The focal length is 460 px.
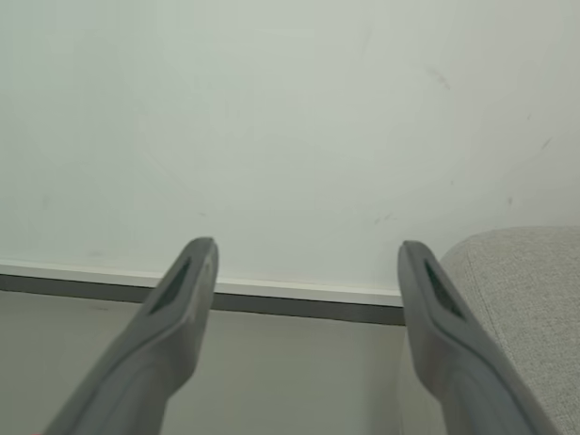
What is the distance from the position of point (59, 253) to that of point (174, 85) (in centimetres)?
40.2

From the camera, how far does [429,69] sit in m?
0.613

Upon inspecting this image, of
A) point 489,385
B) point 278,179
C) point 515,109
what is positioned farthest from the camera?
point 278,179

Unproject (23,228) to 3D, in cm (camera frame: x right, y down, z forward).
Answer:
(-47.8, 1.9, 83.7)

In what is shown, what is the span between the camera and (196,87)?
0.673m

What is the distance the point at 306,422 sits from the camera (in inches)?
25.41

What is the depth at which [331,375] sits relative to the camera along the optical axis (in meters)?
0.723

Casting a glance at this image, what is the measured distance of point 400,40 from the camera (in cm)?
60.2

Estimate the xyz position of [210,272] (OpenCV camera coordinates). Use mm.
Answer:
(-18, 12, 102)

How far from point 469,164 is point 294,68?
0.952 ft

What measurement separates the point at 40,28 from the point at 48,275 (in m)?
0.434

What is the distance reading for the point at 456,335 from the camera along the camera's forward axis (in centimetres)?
7.7

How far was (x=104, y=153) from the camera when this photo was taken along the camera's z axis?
0.746m

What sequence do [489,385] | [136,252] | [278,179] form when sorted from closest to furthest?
[489,385] → [278,179] → [136,252]

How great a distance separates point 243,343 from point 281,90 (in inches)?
16.62

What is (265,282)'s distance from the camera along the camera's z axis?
2.682ft

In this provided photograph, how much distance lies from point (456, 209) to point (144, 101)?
0.501 m

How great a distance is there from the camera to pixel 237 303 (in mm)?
845

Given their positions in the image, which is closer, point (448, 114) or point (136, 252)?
point (448, 114)

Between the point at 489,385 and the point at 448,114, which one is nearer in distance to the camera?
the point at 489,385

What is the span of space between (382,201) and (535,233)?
0.301m

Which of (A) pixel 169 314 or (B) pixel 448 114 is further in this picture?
(B) pixel 448 114

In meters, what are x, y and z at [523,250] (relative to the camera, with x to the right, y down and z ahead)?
(0.212, 0.030, 0.406)
